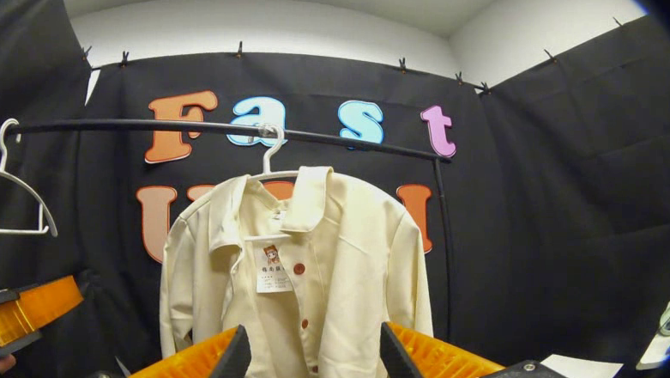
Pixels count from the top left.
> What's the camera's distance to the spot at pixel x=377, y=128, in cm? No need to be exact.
115 cm.
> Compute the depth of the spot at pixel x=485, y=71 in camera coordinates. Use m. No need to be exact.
2.07 m.
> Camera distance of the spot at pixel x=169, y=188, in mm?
843 mm.
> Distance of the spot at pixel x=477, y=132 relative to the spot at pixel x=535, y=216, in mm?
619 mm.
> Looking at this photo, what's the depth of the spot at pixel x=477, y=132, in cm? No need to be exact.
139 cm.
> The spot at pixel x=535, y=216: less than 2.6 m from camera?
Yes.
